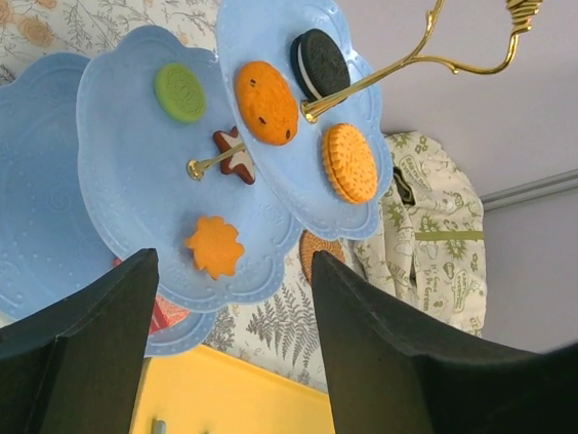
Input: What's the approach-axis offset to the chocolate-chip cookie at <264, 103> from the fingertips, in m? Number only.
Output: 0.092
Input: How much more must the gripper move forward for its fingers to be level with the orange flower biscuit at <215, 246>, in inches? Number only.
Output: 3.2
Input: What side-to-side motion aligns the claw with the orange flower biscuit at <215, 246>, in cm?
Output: left 1.5
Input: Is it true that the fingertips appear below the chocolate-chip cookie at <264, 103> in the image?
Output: yes
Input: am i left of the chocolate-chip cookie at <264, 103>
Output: yes
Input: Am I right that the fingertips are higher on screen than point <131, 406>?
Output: yes
